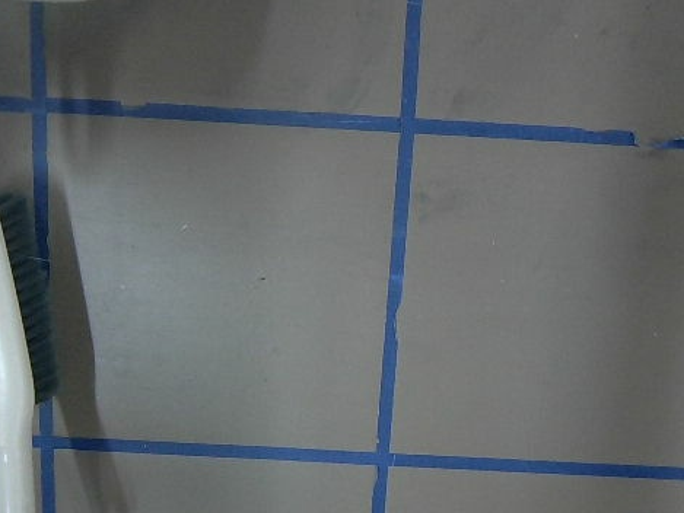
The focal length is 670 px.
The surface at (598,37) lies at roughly 44 cm from the camera.
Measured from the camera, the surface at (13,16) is 45 cm away.
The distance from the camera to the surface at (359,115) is 45 cm.
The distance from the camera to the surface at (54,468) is 50 cm.
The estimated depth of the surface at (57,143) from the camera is 46 cm.
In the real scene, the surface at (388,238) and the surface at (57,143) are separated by 23 cm, point to point.
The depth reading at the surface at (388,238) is 46 cm.
